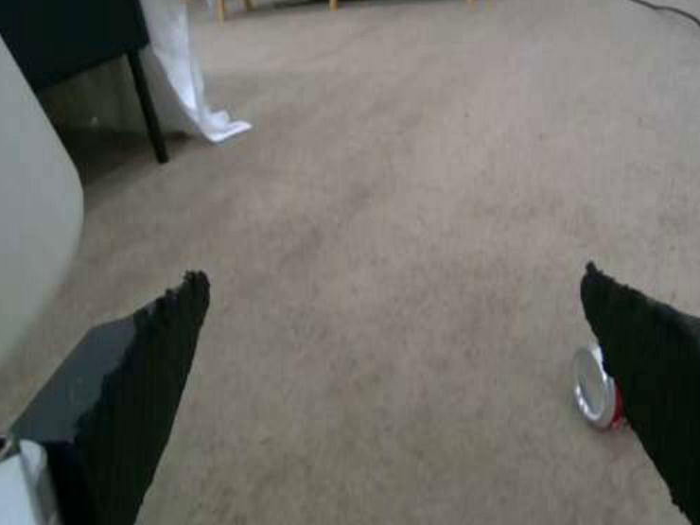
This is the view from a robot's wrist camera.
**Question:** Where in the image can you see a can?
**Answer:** (596, 395)

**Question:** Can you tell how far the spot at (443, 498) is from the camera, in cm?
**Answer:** Roughly 36.1 cm.

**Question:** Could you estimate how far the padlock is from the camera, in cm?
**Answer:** No padlock in this image.

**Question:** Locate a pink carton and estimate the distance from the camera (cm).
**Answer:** Pink carton not visible.

